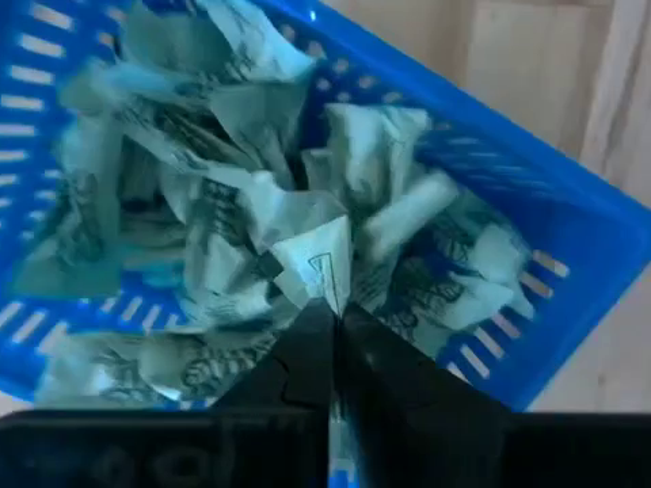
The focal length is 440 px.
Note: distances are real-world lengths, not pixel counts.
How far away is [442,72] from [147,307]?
12.9cm

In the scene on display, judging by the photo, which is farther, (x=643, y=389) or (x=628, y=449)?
(x=643, y=389)

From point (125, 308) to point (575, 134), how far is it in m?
0.17

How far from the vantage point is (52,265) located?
121 mm

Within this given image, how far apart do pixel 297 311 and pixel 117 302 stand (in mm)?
75

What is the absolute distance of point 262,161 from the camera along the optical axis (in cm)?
11.6

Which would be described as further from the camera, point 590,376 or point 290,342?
point 590,376

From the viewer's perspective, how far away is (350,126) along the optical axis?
108mm

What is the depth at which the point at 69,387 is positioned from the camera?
10.8 centimetres

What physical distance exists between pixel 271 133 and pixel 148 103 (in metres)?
0.03

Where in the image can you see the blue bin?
(594, 216)

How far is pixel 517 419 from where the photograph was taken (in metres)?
0.04

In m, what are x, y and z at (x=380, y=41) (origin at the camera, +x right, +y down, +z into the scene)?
(0.012, -0.043, 0.095)

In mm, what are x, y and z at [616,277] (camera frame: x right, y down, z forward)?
(77, 9, 121)

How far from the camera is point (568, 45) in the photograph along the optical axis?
0.14 metres

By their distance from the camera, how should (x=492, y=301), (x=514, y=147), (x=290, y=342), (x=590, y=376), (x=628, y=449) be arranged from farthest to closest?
(x=590, y=376)
(x=492, y=301)
(x=514, y=147)
(x=290, y=342)
(x=628, y=449)

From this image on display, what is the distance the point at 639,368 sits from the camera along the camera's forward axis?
185 mm

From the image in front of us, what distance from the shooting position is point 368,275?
0.11 m
